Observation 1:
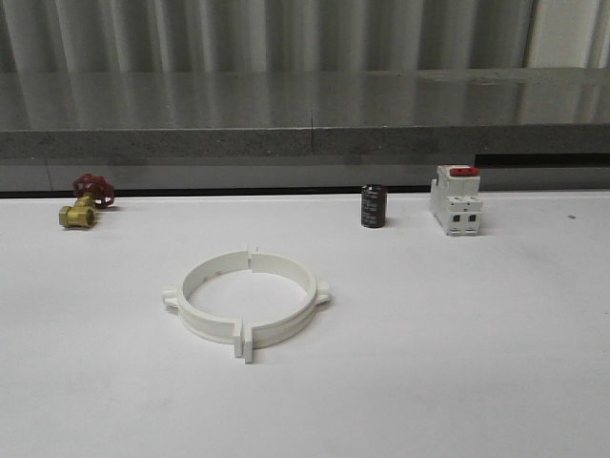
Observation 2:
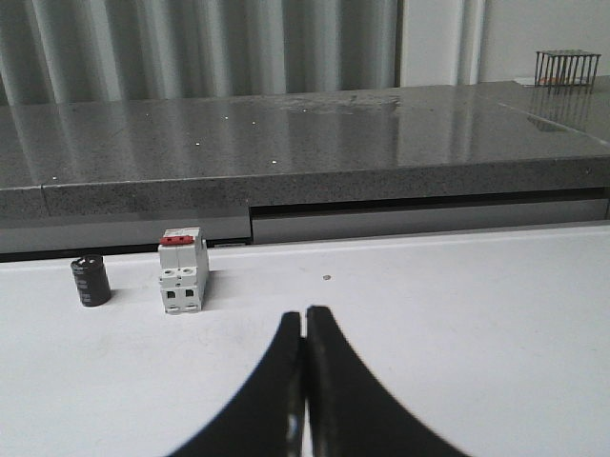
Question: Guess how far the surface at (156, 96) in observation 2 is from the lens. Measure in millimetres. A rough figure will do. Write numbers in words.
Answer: one thousand ninety-four millimetres

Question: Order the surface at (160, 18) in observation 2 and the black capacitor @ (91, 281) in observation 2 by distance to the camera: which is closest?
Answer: the black capacitor @ (91, 281) in observation 2

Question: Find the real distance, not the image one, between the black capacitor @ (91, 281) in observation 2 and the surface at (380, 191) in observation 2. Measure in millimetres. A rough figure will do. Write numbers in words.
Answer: three hundred thirty millimetres

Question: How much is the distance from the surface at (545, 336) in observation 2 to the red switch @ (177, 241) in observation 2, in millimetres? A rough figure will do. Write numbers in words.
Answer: three hundred forty-four millimetres

